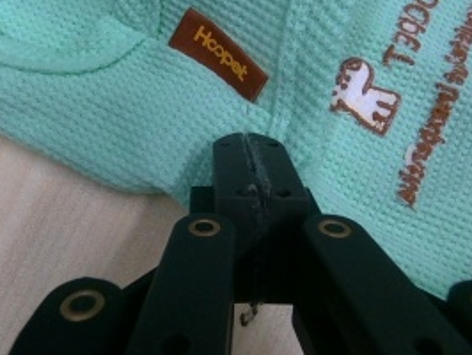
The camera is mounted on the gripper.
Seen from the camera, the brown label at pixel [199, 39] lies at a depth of 0.098 meters.
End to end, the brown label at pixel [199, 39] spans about 0.026 meters.
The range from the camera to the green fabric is 0.100 meters.
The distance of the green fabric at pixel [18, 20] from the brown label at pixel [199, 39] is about 0.047 meters.
